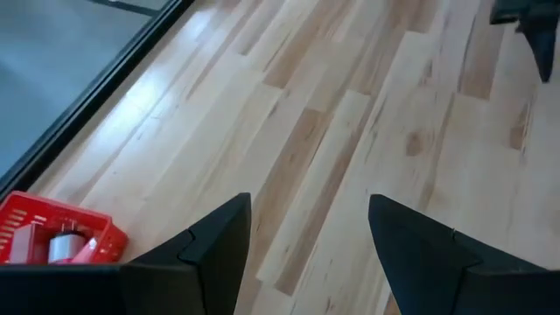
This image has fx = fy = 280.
What's the depth of point (483, 51) in this frame?
Answer: 40.8 centimeters
Please report the distance between the lens and point (203, 24).
Answer: 52.5 centimeters
point (39, 18) vs point (80, 226), which is further away
Answer: point (39, 18)
From where the camera is, is point (281, 239) the more distant one compared to point (421, 45)? (Y/N)
Answer: N
